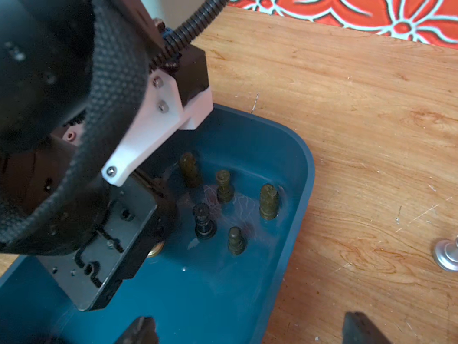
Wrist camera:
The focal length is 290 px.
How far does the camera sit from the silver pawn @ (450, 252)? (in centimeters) 23.9
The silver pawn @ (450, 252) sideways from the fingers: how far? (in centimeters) 16.3 right
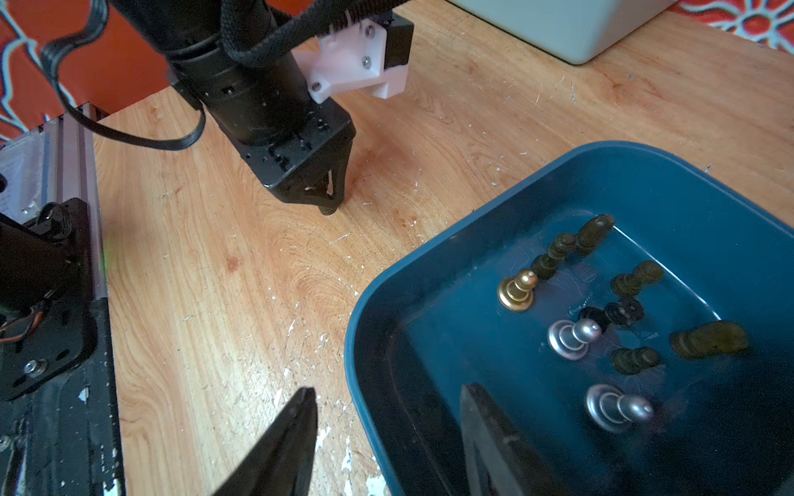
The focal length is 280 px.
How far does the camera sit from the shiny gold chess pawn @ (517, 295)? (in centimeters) 20.6
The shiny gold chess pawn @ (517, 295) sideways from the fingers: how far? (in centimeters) 9.4 right
